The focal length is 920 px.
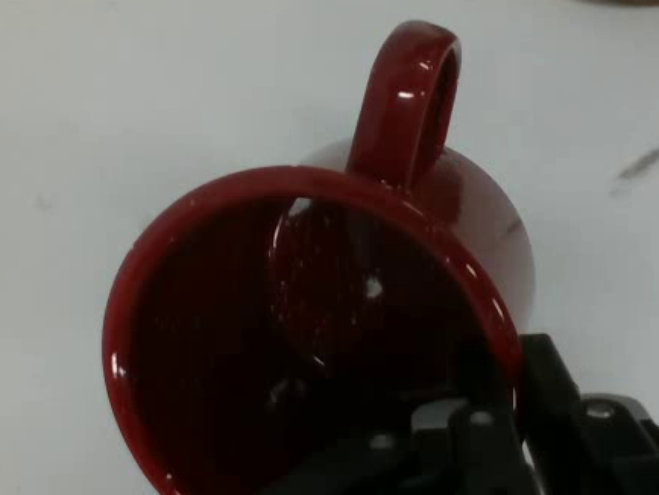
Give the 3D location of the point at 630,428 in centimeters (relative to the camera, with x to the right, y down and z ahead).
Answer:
(4.8, 2.9, 14.3)

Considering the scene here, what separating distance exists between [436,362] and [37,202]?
0.256 meters

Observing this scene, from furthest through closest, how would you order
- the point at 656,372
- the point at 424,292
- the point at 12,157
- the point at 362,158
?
the point at 12,157
the point at 656,372
the point at 424,292
the point at 362,158

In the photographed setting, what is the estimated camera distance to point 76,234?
43.2cm

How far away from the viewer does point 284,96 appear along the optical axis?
0.406 m

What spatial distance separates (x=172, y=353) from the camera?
226 mm

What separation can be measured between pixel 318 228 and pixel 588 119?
16.0 centimetres

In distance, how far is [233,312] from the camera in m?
0.248

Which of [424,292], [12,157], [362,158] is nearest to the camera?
[362,158]

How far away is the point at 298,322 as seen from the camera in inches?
10.33

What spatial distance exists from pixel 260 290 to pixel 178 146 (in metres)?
0.182

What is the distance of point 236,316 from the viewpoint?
0.818 ft

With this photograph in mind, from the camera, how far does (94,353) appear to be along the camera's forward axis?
1.383ft

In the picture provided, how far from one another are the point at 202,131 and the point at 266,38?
0.164ft

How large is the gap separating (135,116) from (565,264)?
0.678 feet

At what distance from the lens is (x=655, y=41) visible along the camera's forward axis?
0.355 metres

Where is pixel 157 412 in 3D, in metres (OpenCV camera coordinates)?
(-0.040, 0.039, 0.217)

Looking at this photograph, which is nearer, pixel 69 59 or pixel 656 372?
pixel 656 372

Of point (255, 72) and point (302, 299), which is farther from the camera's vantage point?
point (255, 72)

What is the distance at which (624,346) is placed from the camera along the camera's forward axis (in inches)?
13.61

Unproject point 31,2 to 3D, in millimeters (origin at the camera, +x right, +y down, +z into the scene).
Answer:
(-143, -118, 457)

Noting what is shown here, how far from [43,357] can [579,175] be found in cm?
25.3

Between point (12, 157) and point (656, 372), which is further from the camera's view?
point (12, 157)
